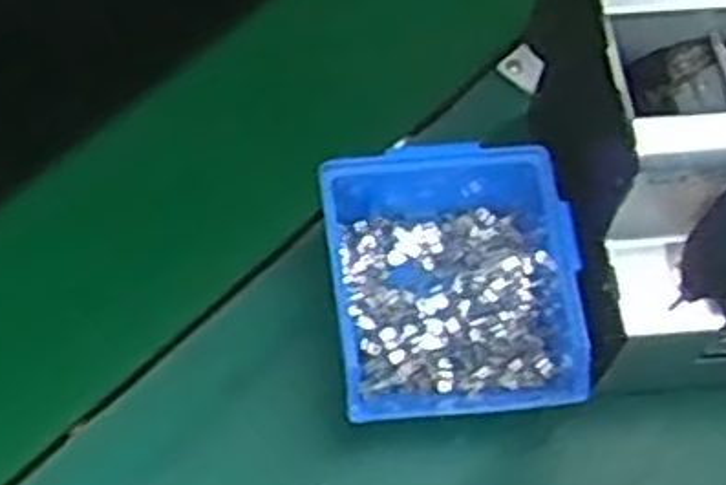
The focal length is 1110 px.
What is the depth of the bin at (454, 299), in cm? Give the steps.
Edges: (440, 144), (473, 415)
Real size ≈ 14.4 cm
Size in pixels = √((473 - 440)² + (415 - 144)²) = 273 px
Distance from the camera = focal length × real size / size in pixels = 1110 × 14.4 / 273 = 58.5 cm
